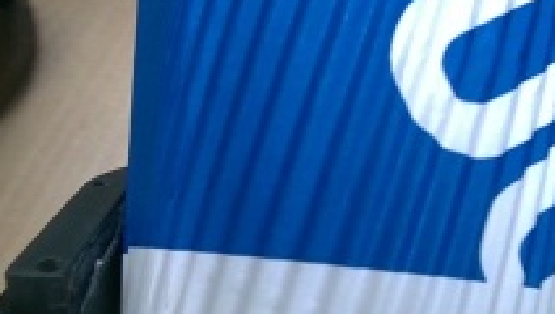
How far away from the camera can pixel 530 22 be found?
60 millimetres

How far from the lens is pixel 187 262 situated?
62mm

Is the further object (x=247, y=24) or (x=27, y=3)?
(x=27, y=3)

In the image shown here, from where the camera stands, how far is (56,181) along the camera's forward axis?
18.5 cm

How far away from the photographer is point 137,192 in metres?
0.067

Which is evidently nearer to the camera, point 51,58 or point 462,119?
point 462,119

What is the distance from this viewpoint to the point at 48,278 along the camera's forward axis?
0.211ft

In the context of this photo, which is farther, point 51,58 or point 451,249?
point 51,58

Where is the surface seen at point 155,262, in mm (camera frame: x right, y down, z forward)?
(-14, 12, 64)

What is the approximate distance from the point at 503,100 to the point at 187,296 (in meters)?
0.040

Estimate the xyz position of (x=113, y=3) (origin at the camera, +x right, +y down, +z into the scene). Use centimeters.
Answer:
(-6.5, -6.1, 22.6)

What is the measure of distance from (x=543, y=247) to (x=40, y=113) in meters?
0.177

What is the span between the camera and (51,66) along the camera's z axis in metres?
0.207

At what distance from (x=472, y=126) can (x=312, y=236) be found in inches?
0.79

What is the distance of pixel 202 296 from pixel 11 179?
0.479ft

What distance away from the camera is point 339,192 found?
58 millimetres

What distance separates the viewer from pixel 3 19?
200mm

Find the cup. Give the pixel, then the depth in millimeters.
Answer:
(349, 119), 57 millimeters
